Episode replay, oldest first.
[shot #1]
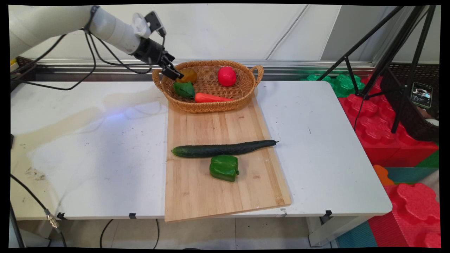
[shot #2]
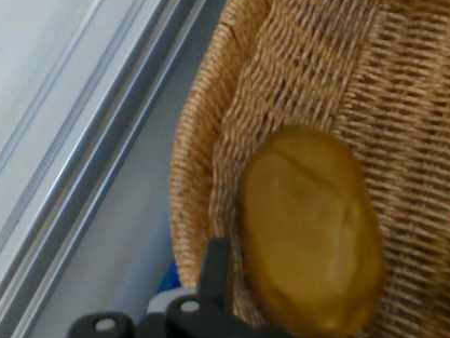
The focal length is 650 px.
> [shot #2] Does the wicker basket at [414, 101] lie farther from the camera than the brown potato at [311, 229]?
yes
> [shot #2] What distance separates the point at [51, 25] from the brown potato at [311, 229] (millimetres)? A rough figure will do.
275 millimeters
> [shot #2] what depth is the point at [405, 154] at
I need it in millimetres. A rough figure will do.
305 millimeters
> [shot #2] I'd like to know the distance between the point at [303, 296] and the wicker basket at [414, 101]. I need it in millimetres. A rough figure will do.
123 millimeters
